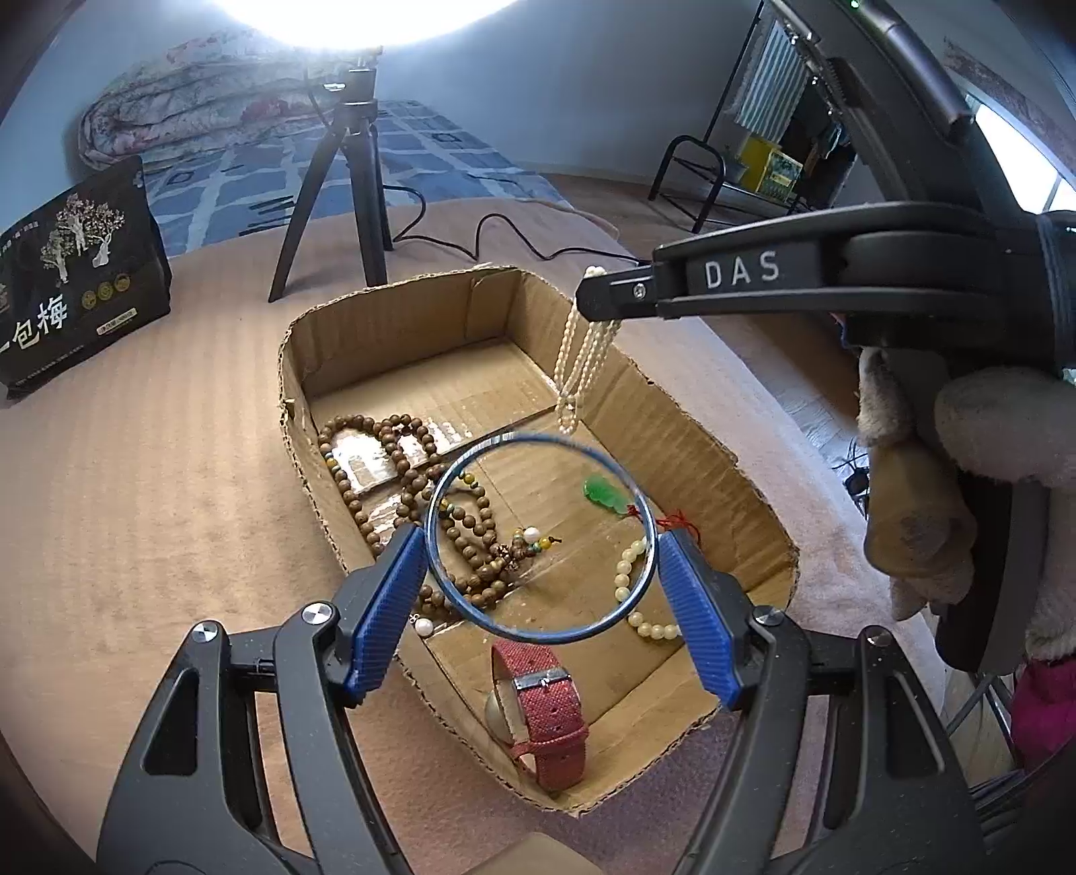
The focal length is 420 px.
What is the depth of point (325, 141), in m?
0.215
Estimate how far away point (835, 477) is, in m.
0.326
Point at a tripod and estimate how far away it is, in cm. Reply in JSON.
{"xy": [353, 132], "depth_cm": 21.2}
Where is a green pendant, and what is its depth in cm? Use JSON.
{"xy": [599, 490], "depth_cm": 24.0}
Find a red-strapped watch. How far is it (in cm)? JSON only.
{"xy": [536, 700], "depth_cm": 11.4}
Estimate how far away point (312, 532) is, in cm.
19.0
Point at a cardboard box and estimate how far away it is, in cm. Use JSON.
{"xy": [457, 351], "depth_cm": 28.8}
